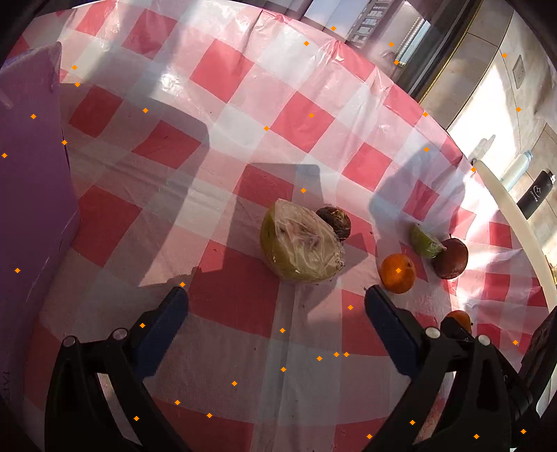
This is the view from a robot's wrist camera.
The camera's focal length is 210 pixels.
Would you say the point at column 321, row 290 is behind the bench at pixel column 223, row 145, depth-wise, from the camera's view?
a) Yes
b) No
b) No
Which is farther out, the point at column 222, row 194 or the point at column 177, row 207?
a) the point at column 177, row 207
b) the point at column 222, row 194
b) the point at column 222, row 194
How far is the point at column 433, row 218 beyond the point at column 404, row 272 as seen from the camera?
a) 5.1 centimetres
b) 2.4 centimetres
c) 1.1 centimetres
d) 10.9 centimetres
d) 10.9 centimetres
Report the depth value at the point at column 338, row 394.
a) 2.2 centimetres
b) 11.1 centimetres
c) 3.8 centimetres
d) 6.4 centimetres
b) 11.1 centimetres
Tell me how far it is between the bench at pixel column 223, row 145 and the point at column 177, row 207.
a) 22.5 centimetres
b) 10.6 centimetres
b) 10.6 centimetres
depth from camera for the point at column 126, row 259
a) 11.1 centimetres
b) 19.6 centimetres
a) 11.1 centimetres
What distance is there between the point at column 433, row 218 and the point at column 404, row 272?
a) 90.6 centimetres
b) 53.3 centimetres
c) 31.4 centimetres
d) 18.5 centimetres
d) 18.5 centimetres
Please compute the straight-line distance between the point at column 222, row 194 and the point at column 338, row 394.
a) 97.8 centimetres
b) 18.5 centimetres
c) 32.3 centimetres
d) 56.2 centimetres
b) 18.5 centimetres
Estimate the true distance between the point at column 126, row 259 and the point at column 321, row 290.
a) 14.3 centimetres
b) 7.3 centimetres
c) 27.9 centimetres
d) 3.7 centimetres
a) 14.3 centimetres
